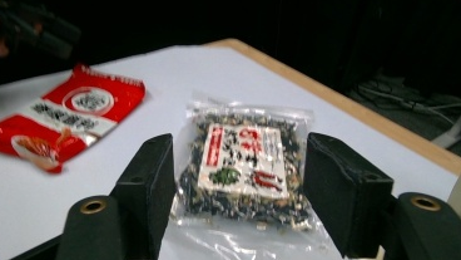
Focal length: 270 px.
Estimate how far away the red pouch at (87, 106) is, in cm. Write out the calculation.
True size: about 21.1 cm
Opposite edges: (10, 154), (132, 79)
Apparent size = sqrt((132 - 10)^2 + (154 - 79)^2) = 143 px
Depth = focal length * true size / apparent size = 270 * 21.1 / 143 = 39.8 cm
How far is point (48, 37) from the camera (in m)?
0.39
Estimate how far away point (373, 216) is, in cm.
7.0
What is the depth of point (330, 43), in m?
1.51
